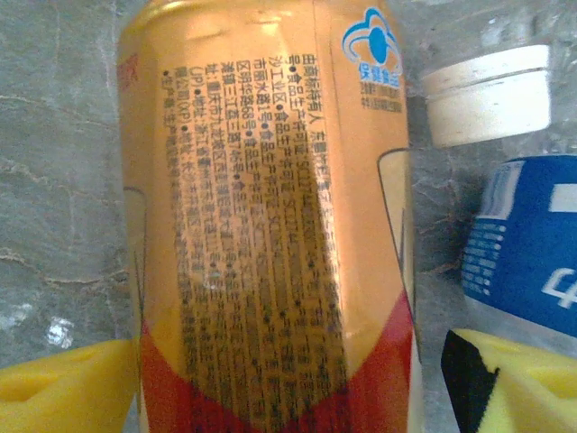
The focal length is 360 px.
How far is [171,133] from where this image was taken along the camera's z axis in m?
0.066

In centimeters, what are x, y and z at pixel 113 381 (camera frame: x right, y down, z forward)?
(-4.1, 3.9, 8.5)

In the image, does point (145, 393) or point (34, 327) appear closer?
point (145, 393)

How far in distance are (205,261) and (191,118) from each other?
0.086ft

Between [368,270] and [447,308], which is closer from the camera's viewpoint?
[368,270]

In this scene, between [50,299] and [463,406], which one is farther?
[50,299]

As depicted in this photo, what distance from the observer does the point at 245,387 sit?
64 mm

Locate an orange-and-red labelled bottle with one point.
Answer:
(270, 179)

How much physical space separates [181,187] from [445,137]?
2.81 inches

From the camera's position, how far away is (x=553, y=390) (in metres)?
0.069

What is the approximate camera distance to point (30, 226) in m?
0.112

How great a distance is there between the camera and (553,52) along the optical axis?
141 mm

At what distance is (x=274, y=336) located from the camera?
0.064m

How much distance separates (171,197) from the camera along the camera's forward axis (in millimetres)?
66

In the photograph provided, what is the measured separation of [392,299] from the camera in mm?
71

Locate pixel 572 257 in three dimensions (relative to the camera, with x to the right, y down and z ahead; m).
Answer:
(0.071, 0.010, 0.087)

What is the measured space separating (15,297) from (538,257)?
156 millimetres
